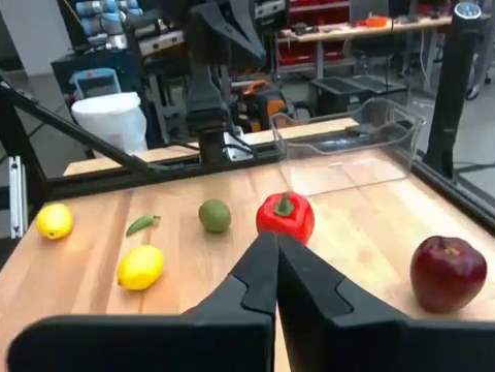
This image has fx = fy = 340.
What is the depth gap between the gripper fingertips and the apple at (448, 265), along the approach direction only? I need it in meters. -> ~0.192 m.
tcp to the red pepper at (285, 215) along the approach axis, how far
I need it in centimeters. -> ~31.0 cm.
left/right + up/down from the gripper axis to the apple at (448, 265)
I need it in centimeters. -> Right: 19.0 cm, down: 13.6 cm.
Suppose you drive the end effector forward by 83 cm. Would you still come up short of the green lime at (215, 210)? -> Nope.
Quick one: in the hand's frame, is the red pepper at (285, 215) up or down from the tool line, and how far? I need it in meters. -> Down: 0.137 m.
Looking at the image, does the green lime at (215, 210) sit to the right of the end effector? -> Nope.
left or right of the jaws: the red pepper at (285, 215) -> Right.
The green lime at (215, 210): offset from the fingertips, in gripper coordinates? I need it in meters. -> Left: 0.064 m, down: 0.163 m, forward: 0.384 m.
